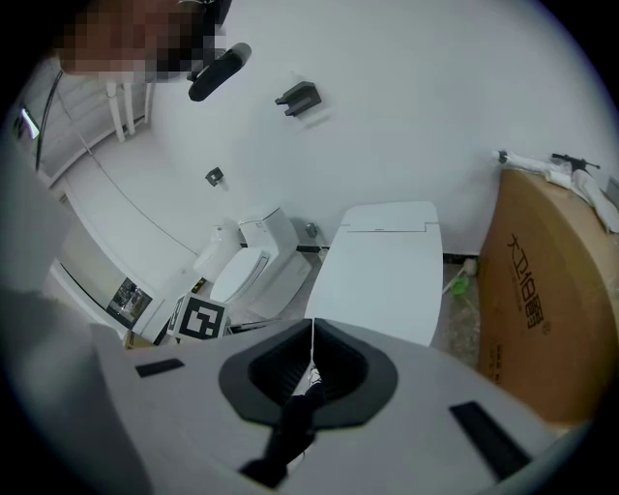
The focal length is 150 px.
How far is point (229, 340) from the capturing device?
0.226 ft

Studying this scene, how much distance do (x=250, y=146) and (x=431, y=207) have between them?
110.4cm

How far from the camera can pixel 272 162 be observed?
867 mm

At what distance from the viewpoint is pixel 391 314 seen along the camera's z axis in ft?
1.06

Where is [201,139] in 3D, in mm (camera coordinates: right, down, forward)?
(-1008, -1000, 951)

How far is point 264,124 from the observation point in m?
0.68

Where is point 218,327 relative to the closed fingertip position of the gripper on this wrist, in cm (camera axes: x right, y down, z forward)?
(-12.0, 5.3, 5.7)

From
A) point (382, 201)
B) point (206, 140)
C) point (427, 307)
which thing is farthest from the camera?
point (206, 140)

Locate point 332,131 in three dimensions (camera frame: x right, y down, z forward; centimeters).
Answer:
(9.4, -55.5, 57.8)

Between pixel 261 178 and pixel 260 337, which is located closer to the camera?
pixel 260 337

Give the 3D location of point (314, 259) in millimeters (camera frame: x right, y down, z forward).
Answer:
(24, 97, 1349)

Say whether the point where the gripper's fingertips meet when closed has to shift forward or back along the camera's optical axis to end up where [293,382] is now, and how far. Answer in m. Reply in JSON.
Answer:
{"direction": "back", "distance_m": 0.028}

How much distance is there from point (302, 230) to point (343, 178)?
2.016 feet

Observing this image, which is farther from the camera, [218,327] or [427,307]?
[427,307]

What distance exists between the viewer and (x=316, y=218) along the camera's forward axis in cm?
106.1

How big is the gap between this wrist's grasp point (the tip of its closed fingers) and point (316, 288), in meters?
0.38

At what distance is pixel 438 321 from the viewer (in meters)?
0.59

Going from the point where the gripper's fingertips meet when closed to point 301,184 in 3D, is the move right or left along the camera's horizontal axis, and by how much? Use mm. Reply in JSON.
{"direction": "left", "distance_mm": 64}

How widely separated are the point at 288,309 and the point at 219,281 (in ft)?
1.79

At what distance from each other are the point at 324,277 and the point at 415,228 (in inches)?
14.64

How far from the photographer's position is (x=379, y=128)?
47.5 cm

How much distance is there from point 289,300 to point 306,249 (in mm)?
537

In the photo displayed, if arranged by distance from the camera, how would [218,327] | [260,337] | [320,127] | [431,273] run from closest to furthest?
[260,337]
[218,327]
[431,273]
[320,127]

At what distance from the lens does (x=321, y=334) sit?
0.296 feet

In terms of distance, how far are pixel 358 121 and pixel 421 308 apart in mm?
728

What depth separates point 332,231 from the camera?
108.1cm

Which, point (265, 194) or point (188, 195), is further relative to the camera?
point (188, 195)
